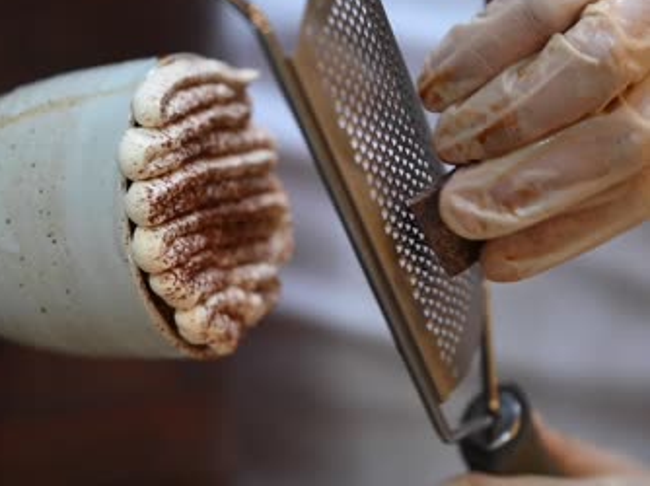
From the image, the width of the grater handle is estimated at 2.4 centimetres.
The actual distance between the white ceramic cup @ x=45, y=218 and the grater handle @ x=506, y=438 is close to 15.9 centimetres.
